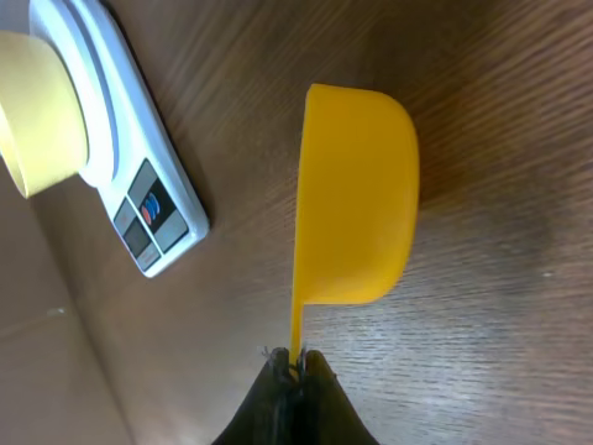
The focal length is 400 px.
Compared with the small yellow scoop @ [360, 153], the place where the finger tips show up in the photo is lower.
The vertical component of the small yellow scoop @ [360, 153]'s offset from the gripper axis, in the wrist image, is 0.04 m up.
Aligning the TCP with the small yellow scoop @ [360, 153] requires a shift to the right.
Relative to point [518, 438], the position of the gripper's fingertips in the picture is higher.
